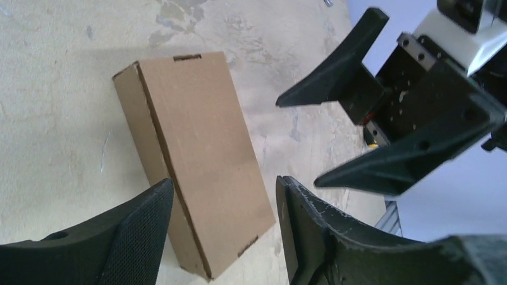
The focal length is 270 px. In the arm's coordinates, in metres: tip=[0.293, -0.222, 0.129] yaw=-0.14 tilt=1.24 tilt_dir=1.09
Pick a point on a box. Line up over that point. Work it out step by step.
Box: at (176, 90)
Spot straight below the gripper: (133, 189)
Offset right in the image: about 0.003 m
Offset up in the image: about 0.075 m
Image right, in the arm's axes = (cos(yaw), sin(yaw)) = (cos(-0.14), sin(-0.14)) = (0.990, -0.140)
Image up, in the arm's axes = (-sin(yaw), cos(yaw)) = (0.140, 0.990)
Move = offset right * image right + offset up * image up = 0.003 * (0.990, -0.140) + 0.075 * (0.140, 0.990) = (0.013, 0.074) m
Target = tip + move = (0.293, -0.222) + (0.013, 0.074) = (0.306, -0.148) m
Distance to move = sqrt(0.013^2 + 0.074^2) = 0.075 m
Lined up before the move (within 0.02 m)? 0.075 >= 0.02, so no
